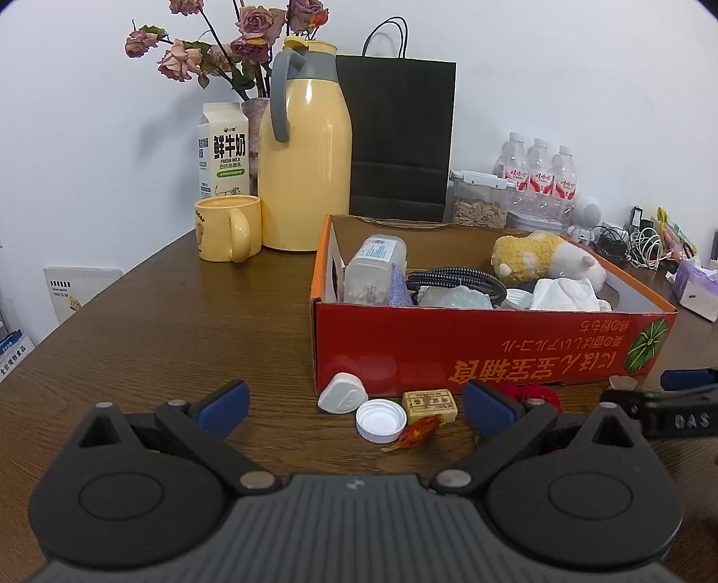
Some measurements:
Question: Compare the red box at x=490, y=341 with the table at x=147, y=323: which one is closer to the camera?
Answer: the red box

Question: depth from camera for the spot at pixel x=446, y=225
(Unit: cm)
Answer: 39.0 cm

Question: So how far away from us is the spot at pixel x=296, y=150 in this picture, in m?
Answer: 0.405 m

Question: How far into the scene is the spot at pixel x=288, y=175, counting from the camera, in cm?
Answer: 41.9 cm

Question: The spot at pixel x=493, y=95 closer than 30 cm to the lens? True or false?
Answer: false

